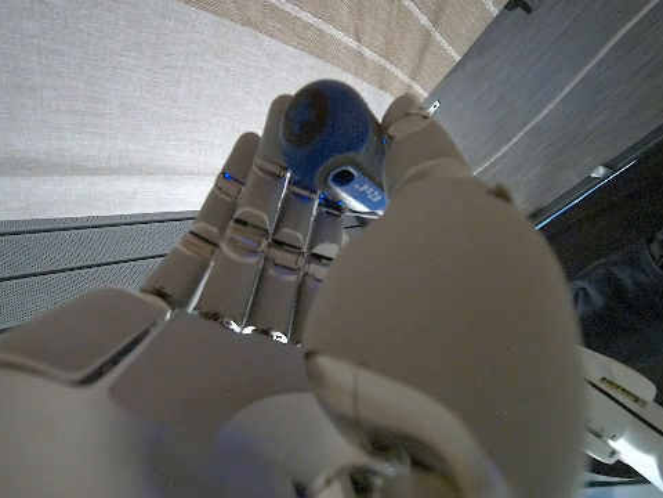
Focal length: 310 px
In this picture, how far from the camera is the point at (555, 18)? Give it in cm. Its depth is about 154.4 cm.
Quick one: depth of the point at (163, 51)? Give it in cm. Looks like 49.5 cm.
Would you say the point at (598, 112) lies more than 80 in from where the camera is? No
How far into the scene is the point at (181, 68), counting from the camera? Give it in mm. The camera is 531 mm from the point at (181, 68).
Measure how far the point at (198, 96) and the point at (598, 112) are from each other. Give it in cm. It comes to 173.1 cm.
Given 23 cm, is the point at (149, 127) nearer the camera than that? No
